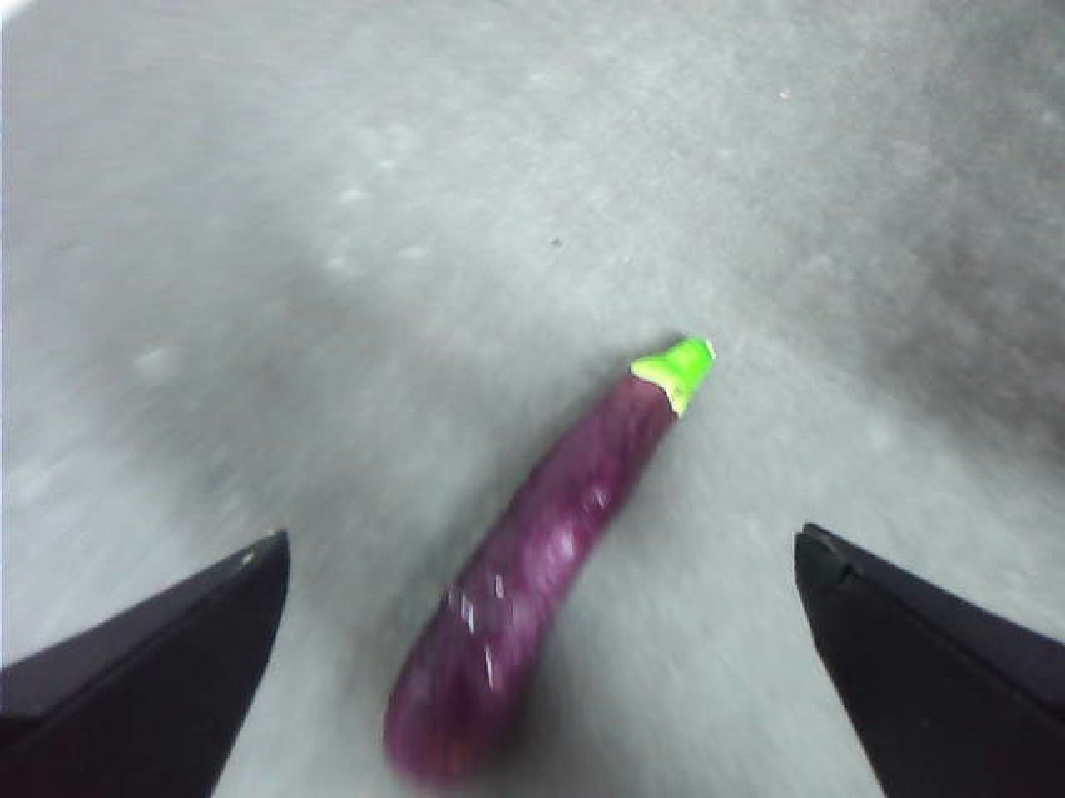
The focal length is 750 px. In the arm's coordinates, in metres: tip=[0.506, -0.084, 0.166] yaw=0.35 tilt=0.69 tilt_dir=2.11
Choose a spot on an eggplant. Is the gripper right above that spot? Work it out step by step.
Eggplant: at (533, 574)
Spot straight below the gripper: (610, 601)
Offset right in the picture ~ -0.022 m
Offset up in the picture ~ 0.006 m
Picture right, in the arm's axes = (cos(yaw), sin(yaw)) = (cos(0.35), sin(0.35)) = (0.939, 0.343)
Picture up, in the arm's axes = (-sin(yaw), cos(yaw)) = (-0.343, 0.939)
Move = offset right * picture right + offset up * picture up = -0.022 * (0.939, 0.343) + 0.006 * (-0.343, 0.939) = (-0.023, -0.002) m
Target = tip + move = (0.506, -0.084) + (-0.023, -0.002) = (0.483, -0.086) m
Length of the move = sqrt((-0.023)**2 + (-0.002)**2) = 0.023 m
Lined up (within 0.02 m)? 0.023 >= 0.02, so no
